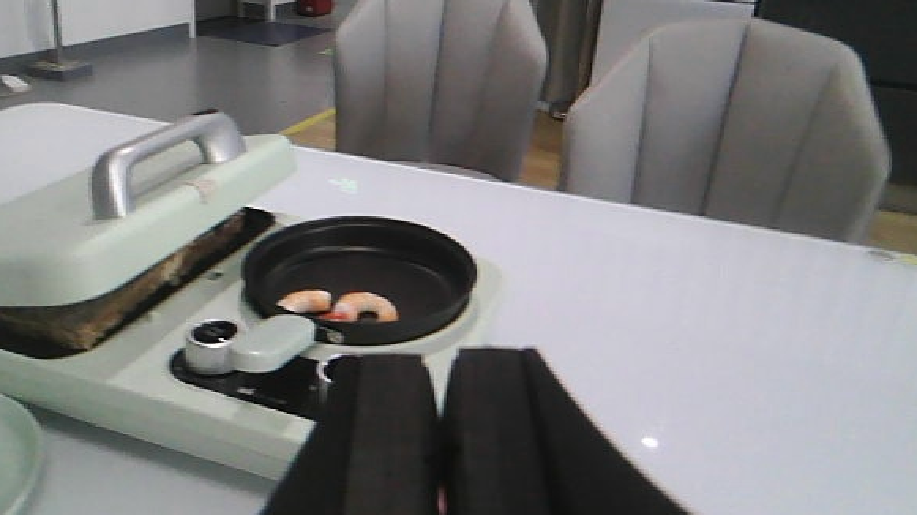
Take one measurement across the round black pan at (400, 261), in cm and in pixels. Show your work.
True size ≈ 15.6 cm
Opposite edges: (245, 281), (474, 281)
Size in pixels = 474 − 245 = 229 px
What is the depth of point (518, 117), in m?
1.739
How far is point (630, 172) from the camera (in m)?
1.315
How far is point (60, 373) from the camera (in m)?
0.444
